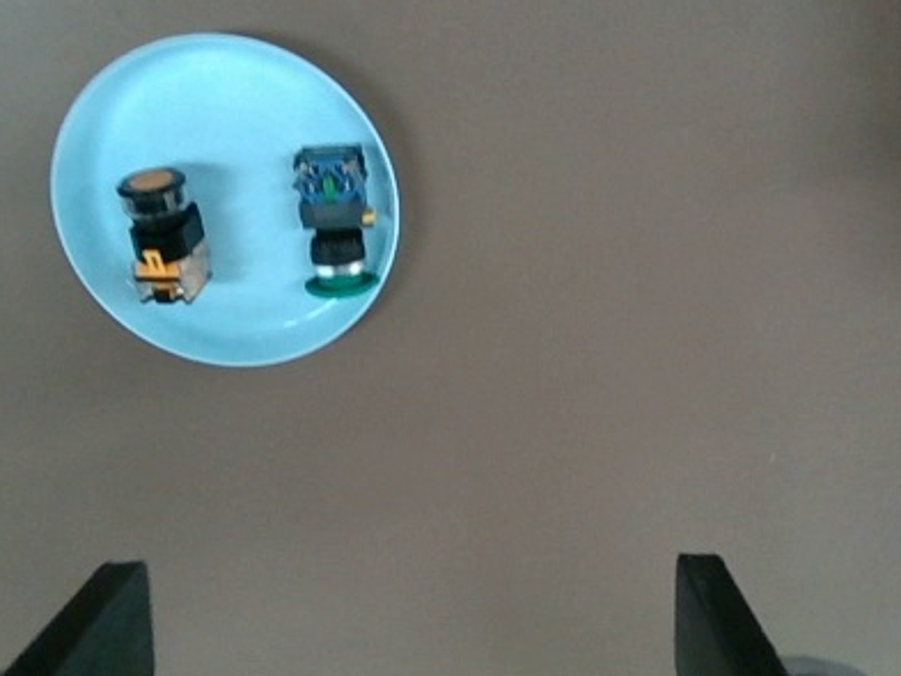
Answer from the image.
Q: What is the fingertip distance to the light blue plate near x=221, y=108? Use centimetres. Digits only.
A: 35.6
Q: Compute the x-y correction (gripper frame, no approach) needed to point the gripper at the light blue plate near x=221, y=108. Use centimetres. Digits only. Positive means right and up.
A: (-12.5, 10.4)
